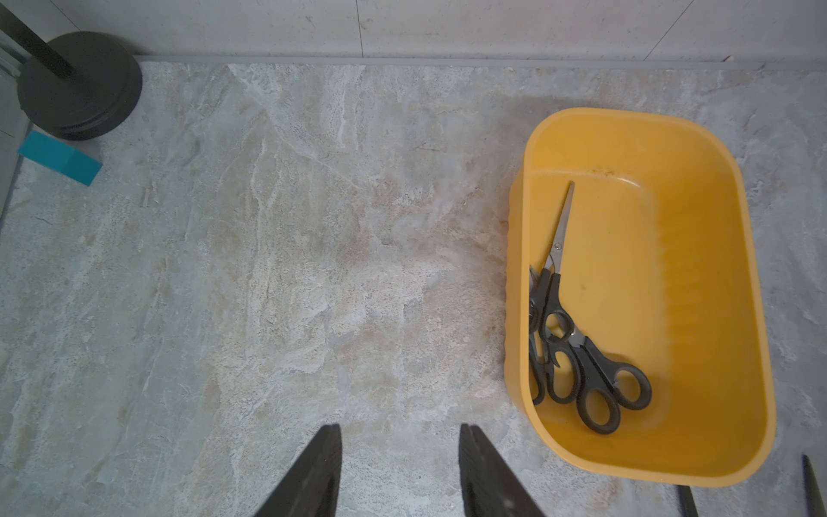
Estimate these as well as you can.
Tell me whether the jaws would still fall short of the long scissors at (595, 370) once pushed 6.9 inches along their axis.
nope
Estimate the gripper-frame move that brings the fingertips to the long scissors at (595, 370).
6.3 inches to the right, 3.6 inches down, 4.6 inches forward
